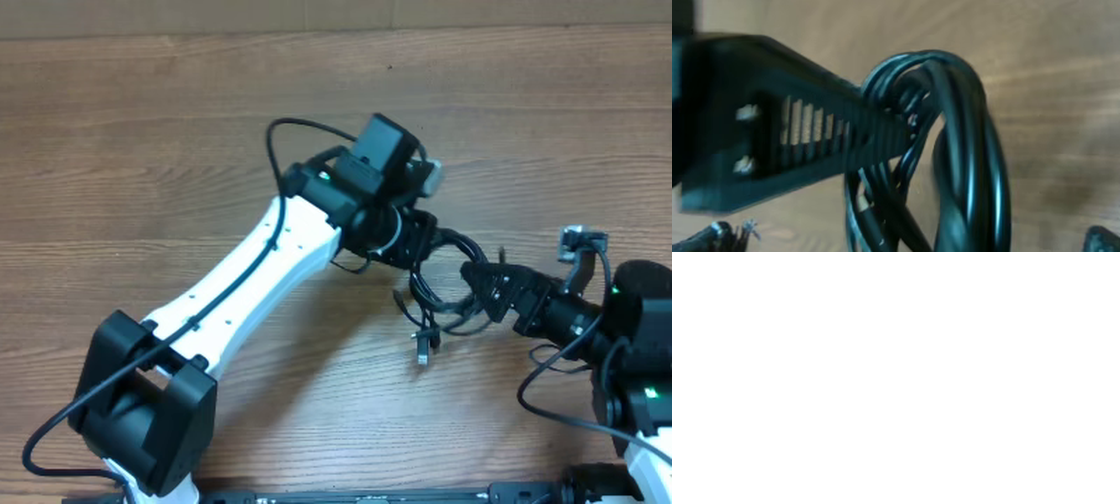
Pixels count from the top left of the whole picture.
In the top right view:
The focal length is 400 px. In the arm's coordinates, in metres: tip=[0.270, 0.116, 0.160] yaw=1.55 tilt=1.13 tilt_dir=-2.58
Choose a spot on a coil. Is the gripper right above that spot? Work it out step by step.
Coil: at (960, 174)
Where the gripper would land: (933, 246)
Error right in the picture: about 0.007 m
Error up in the picture: about 0.017 m
Picture right, in the arm's axes = (cos(yaw), sin(yaw)) = (cos(1.55), sin(1.55)) = (0.021, 1.000)
Picture up, in the arm's axes = (-sin(yaw), cos(yaw)) = (-1.000, 0.021)
Move = error right * picture right + error up * picture up = 0.007 * (0.021, 1.000) + 0.017 * (-1.000, 0.021) = (-0.017, 0.007) m
Target = tip + move = (0.270, 0.116) + (-0.017, 0.007) = (0.253, 0.123) m
Distance to move = sqrt((-0.017)^2 + 0.007^2) = 0.018 m
Lined up (within 0.02 m)? 0.018 < 0.02, so yes
